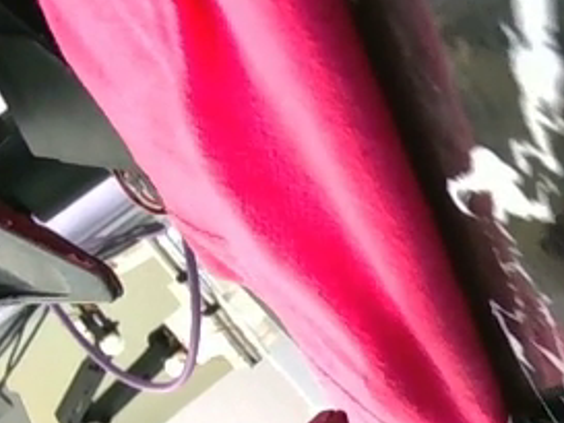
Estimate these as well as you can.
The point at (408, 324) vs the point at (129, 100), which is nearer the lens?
The point at (408, 324)
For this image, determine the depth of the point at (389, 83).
97 millimetres
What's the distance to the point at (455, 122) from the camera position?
87 millimetres
